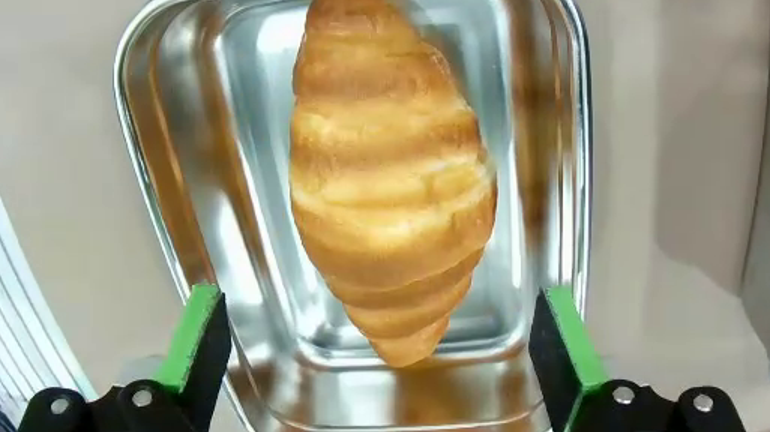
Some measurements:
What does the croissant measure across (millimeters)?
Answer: The croissant: about 63 mm.
